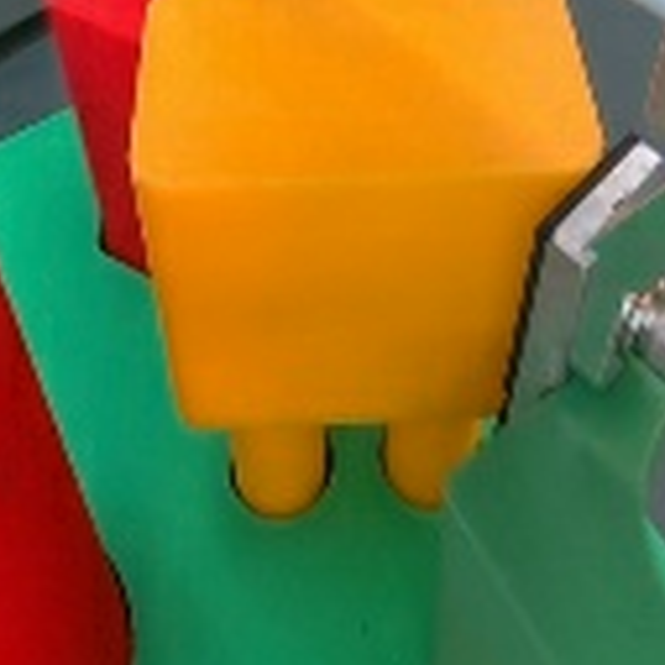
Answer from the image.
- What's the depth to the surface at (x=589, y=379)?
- 116 millimetres.
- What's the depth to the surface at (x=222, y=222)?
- 117 millimetres.
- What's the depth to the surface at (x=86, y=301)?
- 196 millimetres.
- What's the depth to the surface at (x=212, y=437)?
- 175 millimetres.
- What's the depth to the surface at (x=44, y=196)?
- 215 millimetres.
